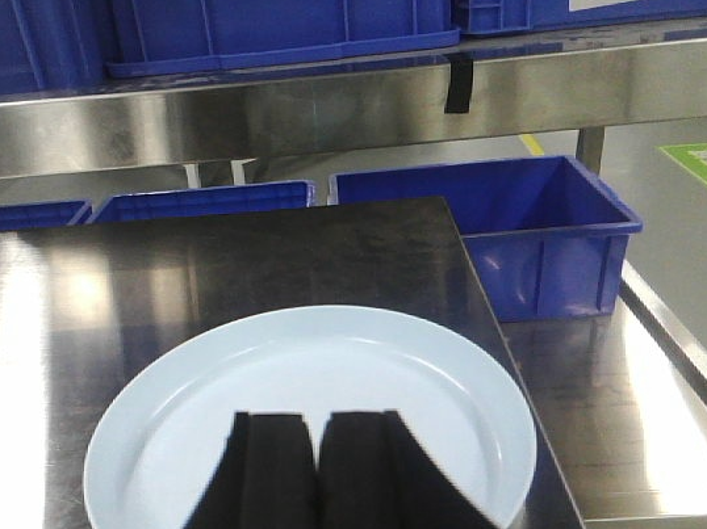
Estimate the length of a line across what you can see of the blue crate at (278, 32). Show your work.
True span ≈ 32.9 cm
Opposite edges: (118, 32), (457, 32)
Span in the image = 457 − 118 = 339 px
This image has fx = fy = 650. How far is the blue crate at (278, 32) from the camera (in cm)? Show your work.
Depth = focal length × true span / span in the image = 650 × 32.9 / 339 = 63.1 cm
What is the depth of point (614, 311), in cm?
110.7
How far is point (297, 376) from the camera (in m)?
0.34
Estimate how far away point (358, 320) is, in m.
0.35
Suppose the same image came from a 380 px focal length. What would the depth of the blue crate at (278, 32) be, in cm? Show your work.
Depth = focal length × true span / span in the image = 380 × 32.9 / 339 = 36.9 cm
